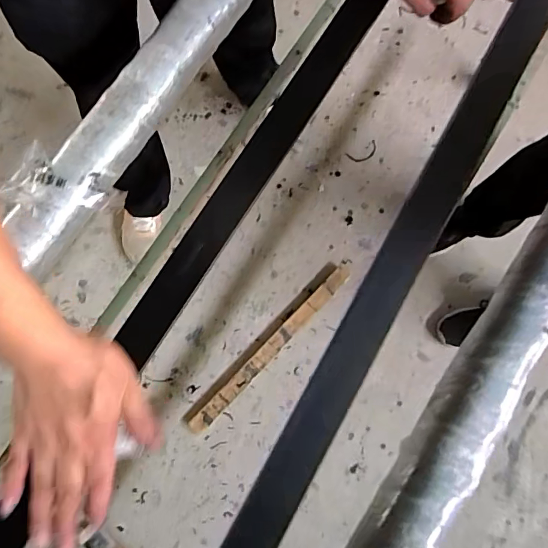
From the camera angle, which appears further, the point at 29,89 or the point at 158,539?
the point at 29,89

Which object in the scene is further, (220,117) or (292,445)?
(220,117)

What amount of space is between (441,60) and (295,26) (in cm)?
48.1

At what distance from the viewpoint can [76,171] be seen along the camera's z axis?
41.3 centimetres

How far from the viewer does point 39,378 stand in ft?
1.05

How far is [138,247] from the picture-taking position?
113.7 centimetres

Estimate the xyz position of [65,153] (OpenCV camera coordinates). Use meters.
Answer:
(-0.215, -0.124, 0.416)

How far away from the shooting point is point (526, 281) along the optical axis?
457 millimetres

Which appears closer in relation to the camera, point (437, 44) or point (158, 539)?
point (158, 539)

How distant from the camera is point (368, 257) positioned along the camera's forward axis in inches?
49.70

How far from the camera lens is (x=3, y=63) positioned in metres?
1.24

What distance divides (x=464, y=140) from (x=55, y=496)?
51.1cm

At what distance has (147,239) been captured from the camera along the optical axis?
1.14m

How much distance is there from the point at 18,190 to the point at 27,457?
251mm

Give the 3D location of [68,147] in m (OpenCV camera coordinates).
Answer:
(-0.213, -0.130, 0.417)

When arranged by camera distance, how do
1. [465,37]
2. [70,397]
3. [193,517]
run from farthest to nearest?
[465,37] → [193,517] → [70,397]

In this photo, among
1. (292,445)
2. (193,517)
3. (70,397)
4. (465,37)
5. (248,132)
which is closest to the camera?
(70,397)

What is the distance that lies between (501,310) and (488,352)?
4.7cm

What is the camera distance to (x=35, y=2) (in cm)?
47.5

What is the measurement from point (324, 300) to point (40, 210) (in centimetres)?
87.8

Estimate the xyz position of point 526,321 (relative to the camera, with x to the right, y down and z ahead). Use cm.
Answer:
(23.9, 4.6, 44.2)

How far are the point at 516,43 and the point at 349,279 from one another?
787mm

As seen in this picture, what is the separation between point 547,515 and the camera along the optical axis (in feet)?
3.91
